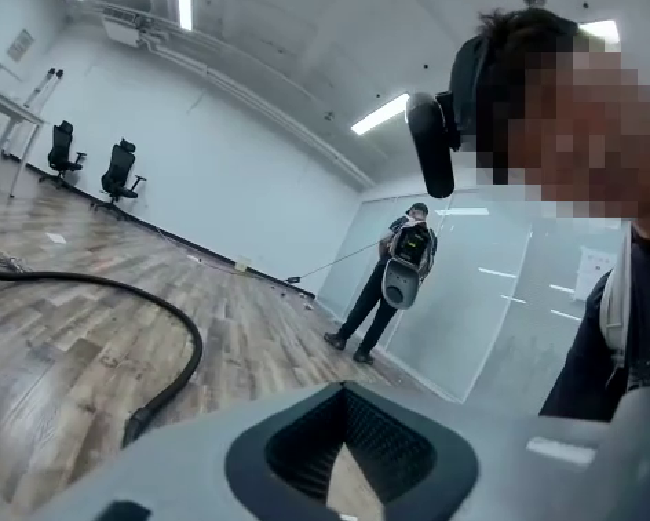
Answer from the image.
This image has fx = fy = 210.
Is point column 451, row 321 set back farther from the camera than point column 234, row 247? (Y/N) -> N
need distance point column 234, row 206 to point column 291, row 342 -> 295 cm
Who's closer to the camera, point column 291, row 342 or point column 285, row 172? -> point column 291, row 342
